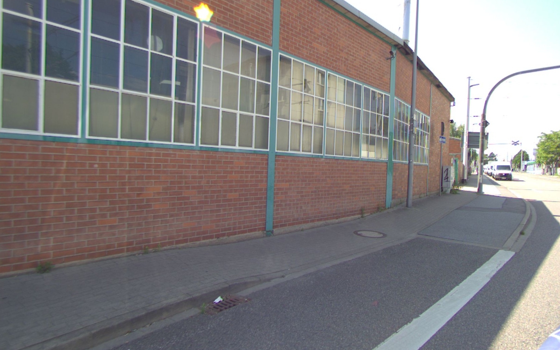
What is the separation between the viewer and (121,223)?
4.77m

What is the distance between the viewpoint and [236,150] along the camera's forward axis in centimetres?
614

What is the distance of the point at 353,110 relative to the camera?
8813 mm

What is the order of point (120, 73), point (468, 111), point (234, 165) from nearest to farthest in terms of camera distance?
point (120, 73), point (234, 165), point (468, 111)

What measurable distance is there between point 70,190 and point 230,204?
2515 millimetres

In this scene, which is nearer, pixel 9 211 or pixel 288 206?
pixel 9 211

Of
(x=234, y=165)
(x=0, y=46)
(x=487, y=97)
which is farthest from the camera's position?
(x=487, y=97)

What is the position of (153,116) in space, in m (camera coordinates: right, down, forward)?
(-2.04, -0.91, 5.48)

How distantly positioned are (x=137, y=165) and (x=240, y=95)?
2.41m

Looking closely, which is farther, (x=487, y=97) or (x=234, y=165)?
(x=487, y=97)

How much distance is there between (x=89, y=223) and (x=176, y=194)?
126 cm

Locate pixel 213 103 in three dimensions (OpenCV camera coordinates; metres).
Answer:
(-1.19, -1.25, 6.10)

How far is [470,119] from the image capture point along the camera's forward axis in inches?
1254

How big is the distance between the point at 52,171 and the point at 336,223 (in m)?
6.04

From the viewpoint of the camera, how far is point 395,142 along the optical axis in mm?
10776

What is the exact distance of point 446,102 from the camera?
16875 mm

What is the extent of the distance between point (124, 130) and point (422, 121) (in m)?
11.4

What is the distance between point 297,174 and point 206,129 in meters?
2.30

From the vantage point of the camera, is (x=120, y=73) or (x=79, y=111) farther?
(x=120, y=73)

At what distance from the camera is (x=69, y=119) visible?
4254 millimetres

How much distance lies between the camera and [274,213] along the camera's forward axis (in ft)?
22.7

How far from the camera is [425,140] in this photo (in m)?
13.8

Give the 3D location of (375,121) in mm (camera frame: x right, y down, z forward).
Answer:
(3120, -1672, 10813)
